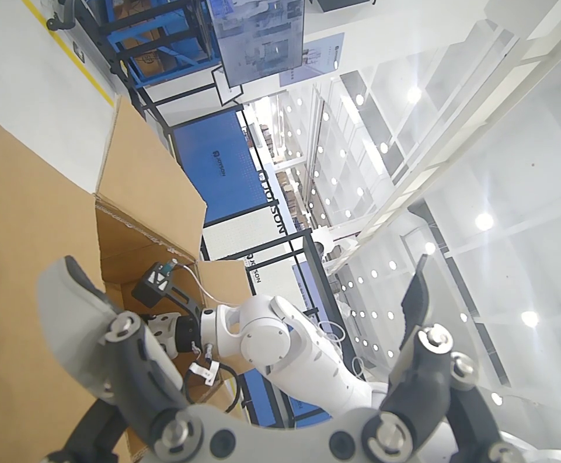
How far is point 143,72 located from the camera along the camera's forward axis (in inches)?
115.05

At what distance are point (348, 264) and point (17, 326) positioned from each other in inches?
297.40

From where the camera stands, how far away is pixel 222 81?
10.638ft

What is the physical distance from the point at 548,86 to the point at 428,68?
1619mm

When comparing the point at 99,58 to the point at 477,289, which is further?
the point at 477,289

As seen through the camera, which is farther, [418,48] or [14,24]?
[418,48]

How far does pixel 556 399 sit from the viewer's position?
150.25 inches

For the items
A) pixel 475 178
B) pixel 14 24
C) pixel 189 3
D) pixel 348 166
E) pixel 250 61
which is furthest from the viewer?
pixel 348 166

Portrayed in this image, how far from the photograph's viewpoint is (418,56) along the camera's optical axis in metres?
4.226

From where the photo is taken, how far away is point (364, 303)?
273.45 inches

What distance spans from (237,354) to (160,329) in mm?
118

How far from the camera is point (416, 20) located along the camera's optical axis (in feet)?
10.840

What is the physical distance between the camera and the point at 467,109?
400.8cm

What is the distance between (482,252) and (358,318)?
3.305 m

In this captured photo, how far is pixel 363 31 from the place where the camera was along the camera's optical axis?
3.272 meters

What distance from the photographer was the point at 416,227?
19.503 feet

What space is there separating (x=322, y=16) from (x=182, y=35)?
167.5cm

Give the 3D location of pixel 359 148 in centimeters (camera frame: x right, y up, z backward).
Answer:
(162.3, 169.2, -576.3)

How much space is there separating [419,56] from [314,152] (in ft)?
8.612

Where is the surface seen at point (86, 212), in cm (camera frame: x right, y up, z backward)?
(-15.8, 1.6, -22.5)

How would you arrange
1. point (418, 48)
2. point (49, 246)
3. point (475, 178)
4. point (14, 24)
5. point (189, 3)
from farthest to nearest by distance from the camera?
1. point (475, 178)
2. point (418, 48)
3. point (189, 3)
4. point (14, 24)
5. point (49, 246)

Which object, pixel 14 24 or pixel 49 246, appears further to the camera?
pixel 14 24

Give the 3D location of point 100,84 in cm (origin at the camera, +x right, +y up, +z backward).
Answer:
(-145.8, 119.1, -225.9)
